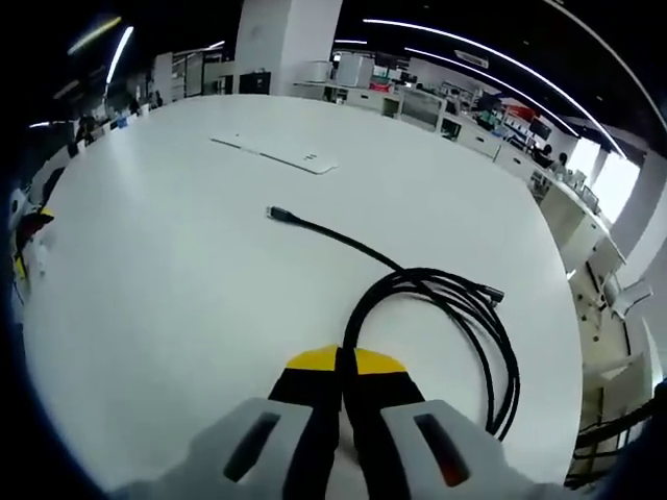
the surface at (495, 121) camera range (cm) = 372.0
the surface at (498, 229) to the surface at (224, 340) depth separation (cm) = 15.7
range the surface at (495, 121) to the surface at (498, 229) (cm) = 583.7
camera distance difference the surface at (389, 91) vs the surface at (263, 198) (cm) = 219.0
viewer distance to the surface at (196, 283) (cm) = 14.7
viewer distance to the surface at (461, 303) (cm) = 16.8
